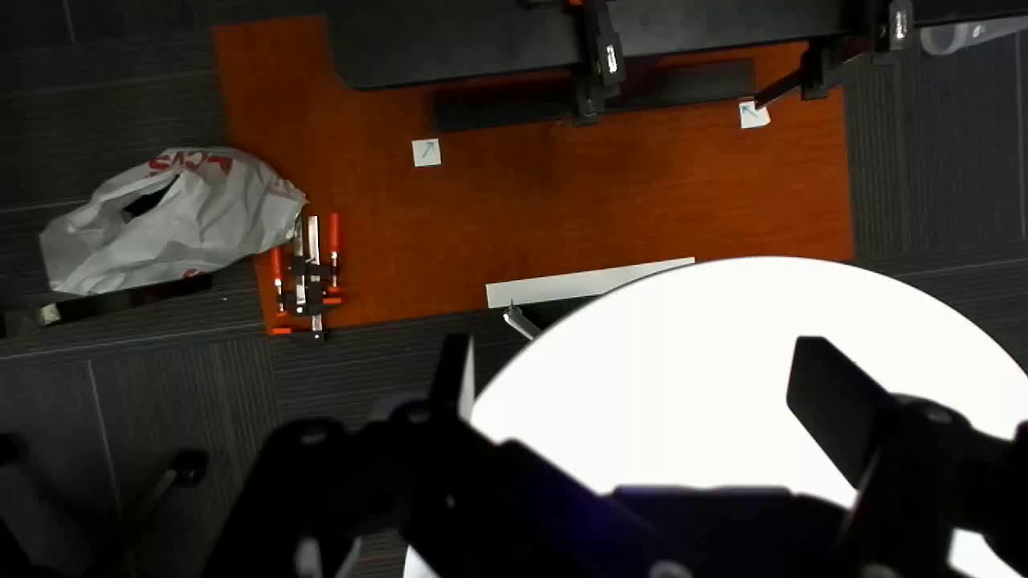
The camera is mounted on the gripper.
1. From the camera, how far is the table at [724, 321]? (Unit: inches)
approx. 18.7 in
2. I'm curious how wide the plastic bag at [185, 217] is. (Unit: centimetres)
approx. 21.1 cm
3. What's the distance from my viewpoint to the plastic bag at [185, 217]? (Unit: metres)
approx. 0.896 m
